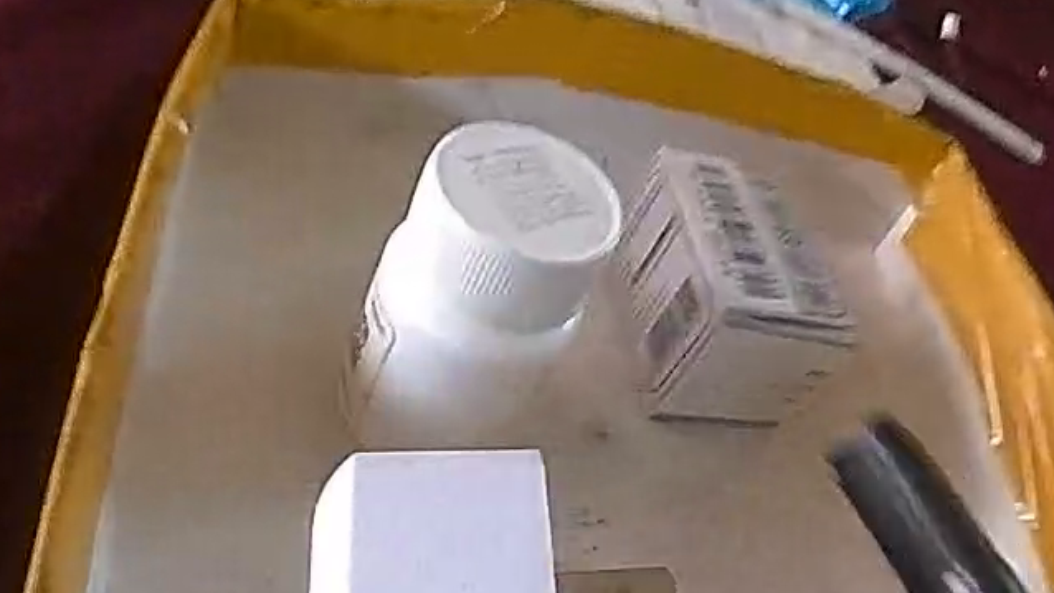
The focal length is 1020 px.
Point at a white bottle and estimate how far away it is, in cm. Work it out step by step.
Location: (476, 299)
Opposite edges: (381, 258), (571, 339)
Size in pixels = √((571 − 381)² + (339 − 258)²) = 207 px
True size ≈ 3.1 cm
Distance from the camera = focal length × true size ÷ size in pixels = 1020 × 3.1 ÷ 207 = 15.3 cm
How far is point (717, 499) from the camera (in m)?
0.191
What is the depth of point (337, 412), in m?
0.177
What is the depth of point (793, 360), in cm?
18.4
